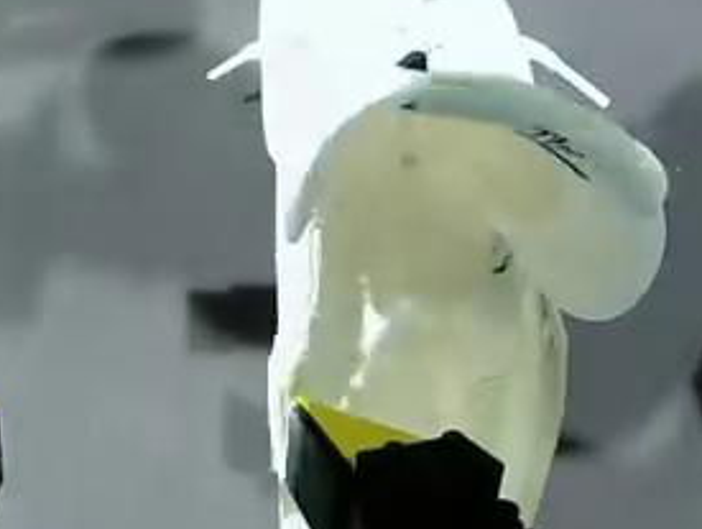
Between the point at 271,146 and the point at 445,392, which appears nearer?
the point at 445,392

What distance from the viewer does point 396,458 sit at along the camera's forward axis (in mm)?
86

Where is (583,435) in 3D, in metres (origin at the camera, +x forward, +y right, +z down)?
(0.221, 0.110, 0.076)

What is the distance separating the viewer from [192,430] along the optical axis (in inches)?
9.10

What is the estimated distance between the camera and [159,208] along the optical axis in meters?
0.232

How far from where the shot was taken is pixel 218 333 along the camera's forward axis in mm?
231

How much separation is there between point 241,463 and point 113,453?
0.064 meters

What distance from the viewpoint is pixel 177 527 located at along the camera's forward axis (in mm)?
231

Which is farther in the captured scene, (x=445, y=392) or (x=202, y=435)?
(x=202, y=435)

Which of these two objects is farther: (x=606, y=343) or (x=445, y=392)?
(x=606, y=343)

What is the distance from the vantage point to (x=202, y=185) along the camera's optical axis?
231mm

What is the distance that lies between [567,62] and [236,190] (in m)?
0.164

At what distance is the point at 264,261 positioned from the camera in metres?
0.229

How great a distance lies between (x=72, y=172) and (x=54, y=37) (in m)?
0.079

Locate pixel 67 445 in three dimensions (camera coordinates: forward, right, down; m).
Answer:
(0.235, -0.135, 0.096)

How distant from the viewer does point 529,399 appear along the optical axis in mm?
185

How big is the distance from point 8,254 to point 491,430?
0.791ft

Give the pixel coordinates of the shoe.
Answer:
(442, 292)
